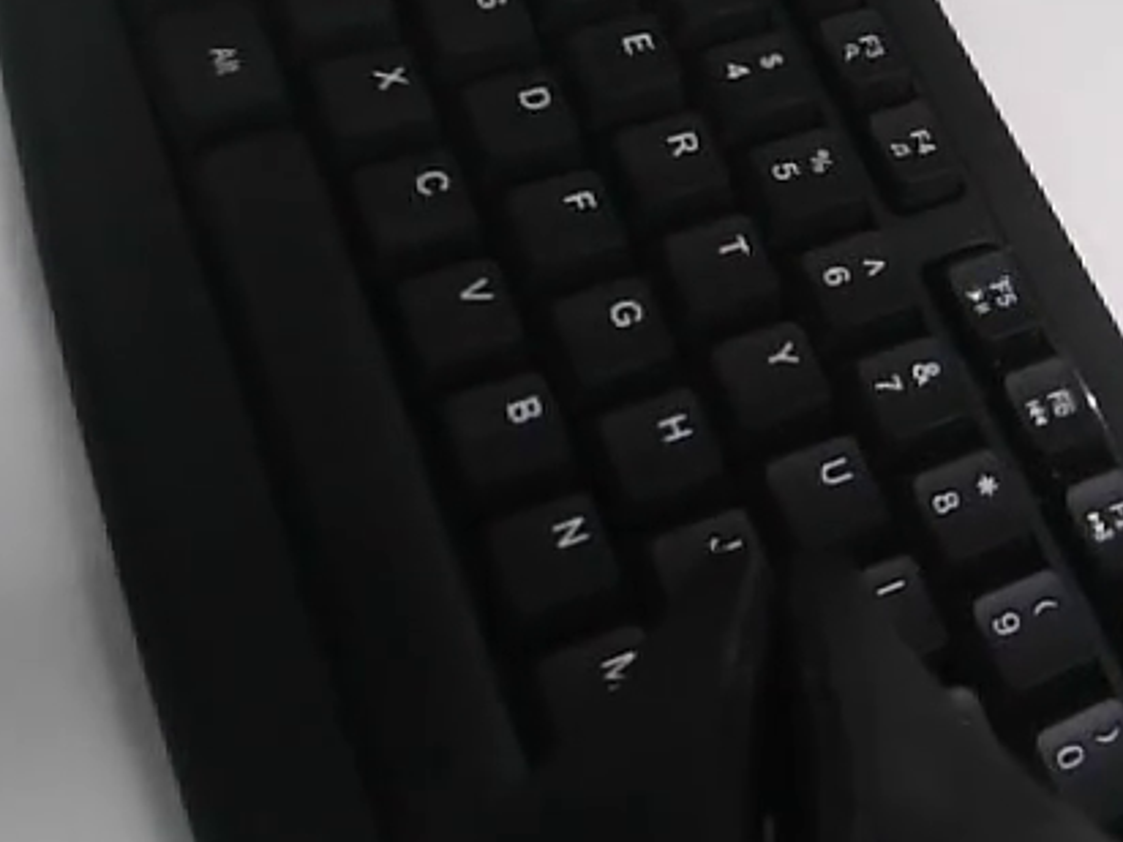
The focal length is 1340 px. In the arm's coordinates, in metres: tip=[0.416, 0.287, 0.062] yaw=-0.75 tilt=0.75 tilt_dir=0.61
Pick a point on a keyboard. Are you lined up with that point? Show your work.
Keyboard: pixel (543, 219)
Spot straight below the gripper: (673, 764)
Error right in the picture ~ -0.021 m
Error up in the picture ~ 0.077 m
Picture right, in the arm's axes = (cos(yaw), sin(yaw)) = (cos(-0.75), sin(-0.75)) = (0.732, -0.682)
Picture up, in the arm's axes = (-sin(yaw), cos(yaw)) = (0.682, 0.732)
Move = error right * picture right + error up * picture up = -0.021 * (0.732, -0.682) + 0.077 * (0.682, 0.732) = (0.037, 0.071) m
Target = tip + move = (0.416, 0.287) + (0.037, 0.071) = (0.453, 0.358) m
Distance to move = sqrt(0.037**2 + 0.071**2) = 0.080 m
Lined up (within 0.02 m)? 0.080 >= 0.02, so no
